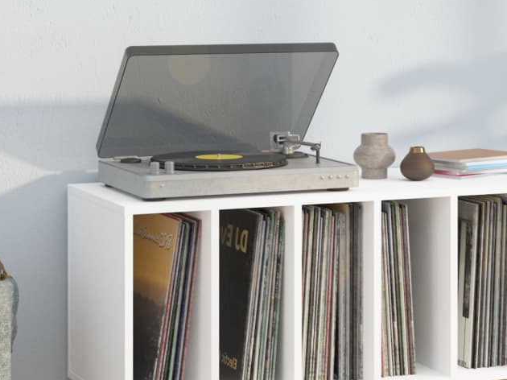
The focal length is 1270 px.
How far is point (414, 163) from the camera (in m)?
3.375
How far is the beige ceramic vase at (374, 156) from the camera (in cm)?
344.1
